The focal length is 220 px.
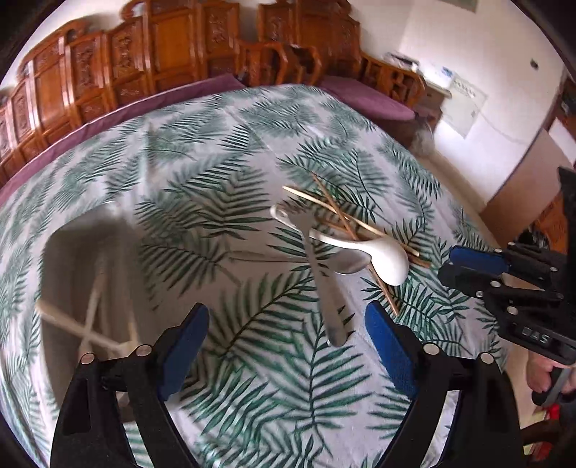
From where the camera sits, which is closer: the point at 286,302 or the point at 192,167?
the point at 286,302

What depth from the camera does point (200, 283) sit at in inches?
7.78

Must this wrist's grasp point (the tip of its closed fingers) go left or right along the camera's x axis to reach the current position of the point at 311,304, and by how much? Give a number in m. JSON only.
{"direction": "right", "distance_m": 0.022}

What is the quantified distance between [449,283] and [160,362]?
0.592ft

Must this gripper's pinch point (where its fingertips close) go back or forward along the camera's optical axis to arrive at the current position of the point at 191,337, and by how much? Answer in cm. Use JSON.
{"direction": "back", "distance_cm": 3.9}

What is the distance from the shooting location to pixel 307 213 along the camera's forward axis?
0.238 m

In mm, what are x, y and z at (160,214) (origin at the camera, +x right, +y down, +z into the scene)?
(-154, -37, 235)

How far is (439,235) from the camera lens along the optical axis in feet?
0.890

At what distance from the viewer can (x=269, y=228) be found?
0.791 feet

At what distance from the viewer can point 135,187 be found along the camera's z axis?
0.255 meters

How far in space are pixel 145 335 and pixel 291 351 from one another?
135mm

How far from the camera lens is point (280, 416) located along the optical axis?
5.58 inches

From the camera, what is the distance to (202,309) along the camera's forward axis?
0.109 metres

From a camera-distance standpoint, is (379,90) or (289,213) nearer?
(289,213)

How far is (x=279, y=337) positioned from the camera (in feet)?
0.593

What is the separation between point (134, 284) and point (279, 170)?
0.234 m

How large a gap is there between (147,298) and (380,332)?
200 millimetres

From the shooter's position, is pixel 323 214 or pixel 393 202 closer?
pixel 323 214

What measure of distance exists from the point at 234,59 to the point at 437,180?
1.086 meters

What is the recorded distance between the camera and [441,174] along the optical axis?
130.1 cm

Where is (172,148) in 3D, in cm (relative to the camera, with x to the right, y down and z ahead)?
(-19.1, -16.0, 30.8)

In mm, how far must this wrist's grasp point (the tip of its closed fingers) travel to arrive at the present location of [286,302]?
70

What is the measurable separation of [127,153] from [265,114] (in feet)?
0.926

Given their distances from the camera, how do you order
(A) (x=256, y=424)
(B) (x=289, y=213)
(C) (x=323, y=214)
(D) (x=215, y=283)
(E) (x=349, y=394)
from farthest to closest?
(C) (x=323, y=214)
(B) (x=289, y=213)
(D) (x=215, y=283)
(E) (x=349, y=394)
(A) (x=256, y=424)

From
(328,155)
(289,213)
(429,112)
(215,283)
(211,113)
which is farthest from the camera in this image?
(429,112)

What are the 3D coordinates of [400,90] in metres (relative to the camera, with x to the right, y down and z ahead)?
(0.639, -0.881, 0.910)

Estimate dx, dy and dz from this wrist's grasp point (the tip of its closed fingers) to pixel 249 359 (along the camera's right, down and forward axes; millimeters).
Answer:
(-32, 61, 36)
